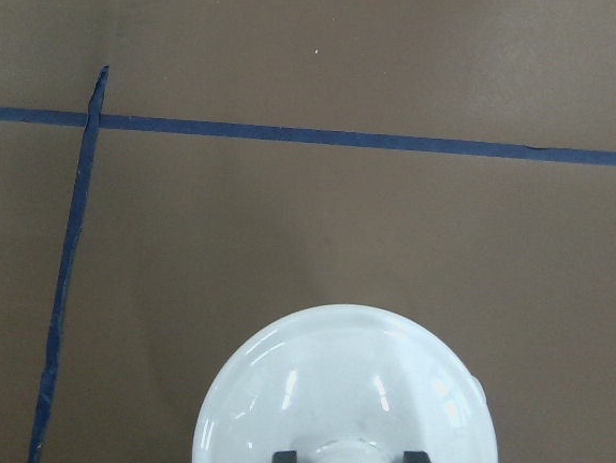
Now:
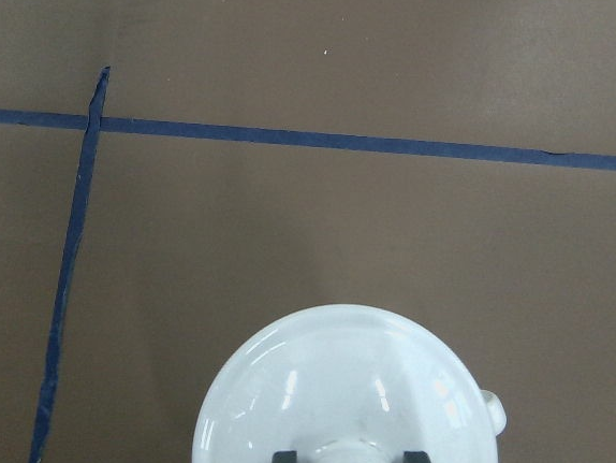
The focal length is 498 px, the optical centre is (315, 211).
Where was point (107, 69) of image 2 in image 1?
[106, 68]
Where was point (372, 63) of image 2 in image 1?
[362, 62]
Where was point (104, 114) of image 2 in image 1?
[103, 111]
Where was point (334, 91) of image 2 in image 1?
[324, 89]
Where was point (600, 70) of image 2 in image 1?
[581, 68]
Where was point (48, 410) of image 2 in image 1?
[49, 398]
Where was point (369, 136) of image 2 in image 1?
[359, 132]
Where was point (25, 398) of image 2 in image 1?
[26, 385]
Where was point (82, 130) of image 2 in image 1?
[81, 127]
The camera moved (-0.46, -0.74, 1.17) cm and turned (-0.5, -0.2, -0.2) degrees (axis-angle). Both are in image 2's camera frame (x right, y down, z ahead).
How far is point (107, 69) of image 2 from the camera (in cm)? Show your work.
Match in image 1: (106, 68)
Lens distortion: small
With the camera's turn undone = (106, 68) rotated by (0.5, 0.2, 0.2) degrees = (108, 63)
Disparity in y = 63 - 69 = -6 px, too small to triangulate
Estimated depth ≈ 33.4 cm
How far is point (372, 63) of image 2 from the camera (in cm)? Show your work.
Match in image 1: (362, 62)
Lens distortion: small
With the camera's turn undone = (362, 62) rotated by (0.5, 0.2, 0.2) degrees = (364, 57)
Disparity in x = 364 - 372 = -8 px, too small to triangulate
Estimated depth ≈ 33.4 cm
